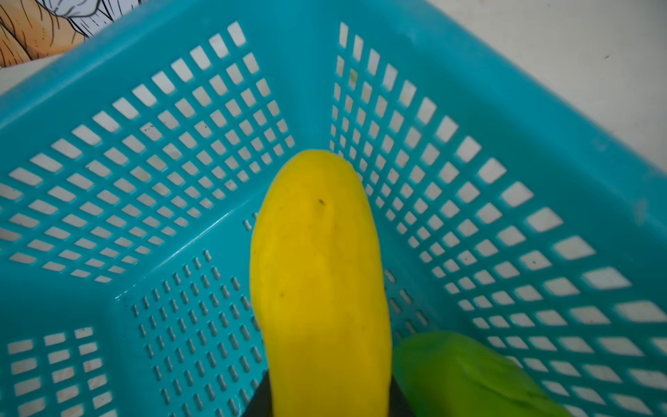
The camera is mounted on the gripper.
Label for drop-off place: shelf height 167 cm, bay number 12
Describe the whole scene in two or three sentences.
A long, rounded yellow object that looks like a fruit or vegetable is in front of the camera, over a teal plastic basket with rows of holes. A glossy green item sits in the basket at the lower right. Behind the basket are a pale surface and a bit of patterned material at the upper left.
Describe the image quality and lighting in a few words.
Dim lighting, slightly soft focus
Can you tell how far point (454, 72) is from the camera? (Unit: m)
0.07
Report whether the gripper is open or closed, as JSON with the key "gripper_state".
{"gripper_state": "closed"}
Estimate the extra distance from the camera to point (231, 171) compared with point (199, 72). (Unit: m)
0.05
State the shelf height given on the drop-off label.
The shelf height on the label is 167 cm.
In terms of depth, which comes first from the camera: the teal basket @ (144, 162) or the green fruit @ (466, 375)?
green fruit
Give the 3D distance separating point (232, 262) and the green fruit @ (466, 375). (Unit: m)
0.15
